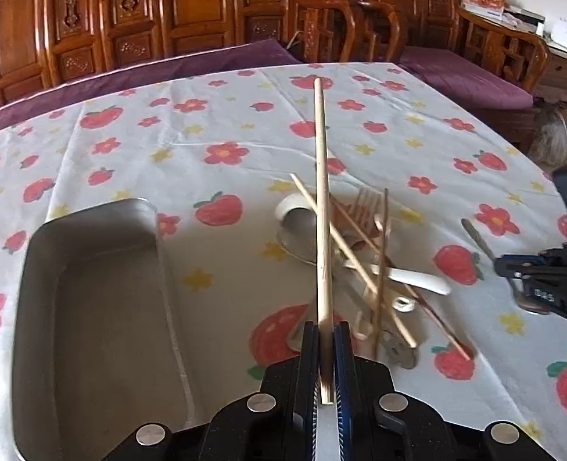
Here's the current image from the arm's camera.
**Question:** Tell me the distance between the camera and the spot at pixel (116, 164). No need to be exact. Answer in a sentence.
**Answer:** The distance from the camera to the spot at pixel (116, 164) comes out to 425 mm.

**Question:** Tell me how far it is between the spot at pixel (116, 164) and the spot at pixel (232, 291). No need to be exact. Answer in a sentence.
**Answer:** distance from the spot at pixel (116, 164) to the spot at pixel (232, 291) is roughly 261 mm

**Question:** I want the depth gap: how far behind the spot at pixel (264, 331) is the spot at pixel (535, 56)? No need to be exact. Answer in a sentence.
**Answer:** The range offset of the spot at pixel (535, 56) beyond the spot at pixel (264, 331) is 717 mm.

**Question:** Who is nearer to the camera, the spot at pixel (232, 291) or the spot at pixel (58, 170)? Answer in a sentence.
**Answer:** Looking at the spot at pixel (232, 291) and the spot at pixel (58, 170), the camera sits closer to the spot at pixel (232, 291).

**Question:** Does the gap between the lens and the spot at pixel (277, 286) exceed 230 mm? Return a boolean.
**Answer:** True

**Question:** From this vantage point, how far off is the spot at pixel (226, 113)? No need to be exact. Answer in a sentence.
**Answer:** The distance from the camera to the spot at pixel (226, 113) is 523 mm.

